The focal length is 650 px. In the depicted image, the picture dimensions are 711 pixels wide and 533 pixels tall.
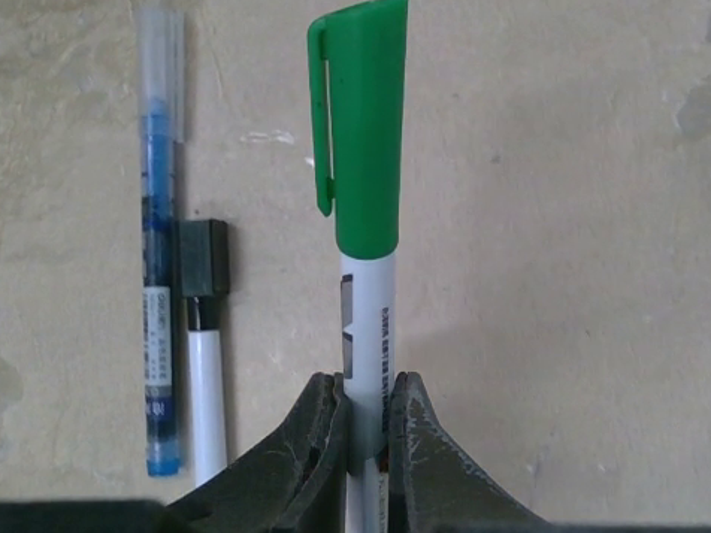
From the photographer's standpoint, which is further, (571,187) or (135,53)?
(135,53)

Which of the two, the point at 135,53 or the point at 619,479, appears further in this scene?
the point at 135,53

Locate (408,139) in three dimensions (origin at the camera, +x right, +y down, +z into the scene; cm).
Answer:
(1.6, -3.8, 19.3)

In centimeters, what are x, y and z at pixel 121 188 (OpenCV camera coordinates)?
(-7.4, -2.5, 21.3)

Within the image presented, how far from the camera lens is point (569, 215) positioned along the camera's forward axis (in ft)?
0.60

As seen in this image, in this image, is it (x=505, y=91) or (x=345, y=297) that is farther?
(x=505, y=91)

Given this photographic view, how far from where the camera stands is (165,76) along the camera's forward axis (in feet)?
0.68

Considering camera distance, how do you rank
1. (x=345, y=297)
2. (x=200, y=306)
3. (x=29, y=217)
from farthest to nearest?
(x=29, y=217) > (x=200, y=306) > (x=345, y=297)

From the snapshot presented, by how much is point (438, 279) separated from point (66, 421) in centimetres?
12.9

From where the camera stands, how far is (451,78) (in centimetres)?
19.1

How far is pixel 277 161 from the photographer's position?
0.20 meters

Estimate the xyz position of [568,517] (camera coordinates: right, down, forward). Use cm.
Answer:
(6.1, 7.2, 17.9)

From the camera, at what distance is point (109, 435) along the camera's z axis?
0.21m

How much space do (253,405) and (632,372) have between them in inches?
4.46

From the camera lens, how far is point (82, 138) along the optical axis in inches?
8.54

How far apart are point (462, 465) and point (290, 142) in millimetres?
135

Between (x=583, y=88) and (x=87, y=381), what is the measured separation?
0.18 metres

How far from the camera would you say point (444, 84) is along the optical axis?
0.629ft

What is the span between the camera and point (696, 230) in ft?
0.57

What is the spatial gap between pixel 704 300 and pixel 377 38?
0.13 m

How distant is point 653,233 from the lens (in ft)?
0.58

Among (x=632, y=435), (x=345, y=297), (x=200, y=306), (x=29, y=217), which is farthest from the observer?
(x=29, y=217)

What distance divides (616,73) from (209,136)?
124 mm
